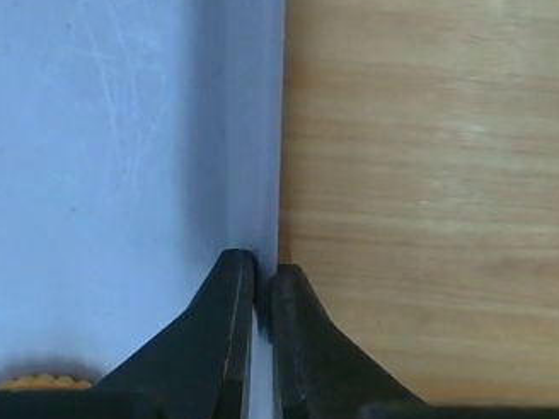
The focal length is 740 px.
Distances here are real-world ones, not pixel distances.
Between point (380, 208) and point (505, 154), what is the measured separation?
0.026m

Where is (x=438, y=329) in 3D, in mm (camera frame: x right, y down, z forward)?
(35, 26, 164)

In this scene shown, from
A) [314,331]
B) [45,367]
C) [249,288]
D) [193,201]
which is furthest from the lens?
[45,367]

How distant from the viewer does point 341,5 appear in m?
0.124

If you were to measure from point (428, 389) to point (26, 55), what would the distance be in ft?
0.377

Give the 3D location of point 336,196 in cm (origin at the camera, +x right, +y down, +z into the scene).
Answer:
(1.1, -0.3, 14.6)

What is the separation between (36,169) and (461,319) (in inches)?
3.73

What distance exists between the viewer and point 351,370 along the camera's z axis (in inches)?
3.47

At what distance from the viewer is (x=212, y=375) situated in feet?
0.278

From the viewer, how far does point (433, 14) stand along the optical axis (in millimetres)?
125

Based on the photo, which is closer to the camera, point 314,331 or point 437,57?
point 314,331

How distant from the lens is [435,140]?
0.138 metres

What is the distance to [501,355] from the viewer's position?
16.8 centimetres

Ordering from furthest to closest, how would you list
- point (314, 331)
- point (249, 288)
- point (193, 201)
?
point (193, 201)
point (249, 288)
point (314, 331)

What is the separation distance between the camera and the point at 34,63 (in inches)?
5.18

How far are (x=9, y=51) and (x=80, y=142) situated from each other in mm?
21

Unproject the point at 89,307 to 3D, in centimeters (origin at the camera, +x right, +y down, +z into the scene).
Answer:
(-4.1, 2.1, 15.9)

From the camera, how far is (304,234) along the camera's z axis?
15.1 cm

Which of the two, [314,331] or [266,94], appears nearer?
[314,331]

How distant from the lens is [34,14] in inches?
4.98

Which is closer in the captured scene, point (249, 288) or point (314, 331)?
point (314, 331)

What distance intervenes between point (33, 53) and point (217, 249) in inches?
2.05

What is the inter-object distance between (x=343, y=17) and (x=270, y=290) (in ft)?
0.158
